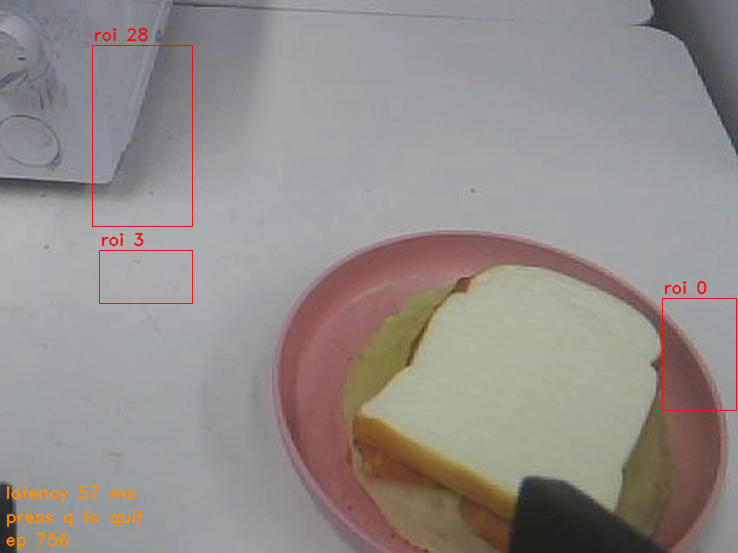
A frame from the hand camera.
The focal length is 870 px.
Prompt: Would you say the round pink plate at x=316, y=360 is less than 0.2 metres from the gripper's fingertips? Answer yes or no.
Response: No

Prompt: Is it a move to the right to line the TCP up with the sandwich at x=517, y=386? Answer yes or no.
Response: Yes

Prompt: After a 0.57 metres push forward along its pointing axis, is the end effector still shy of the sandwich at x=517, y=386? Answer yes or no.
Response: No

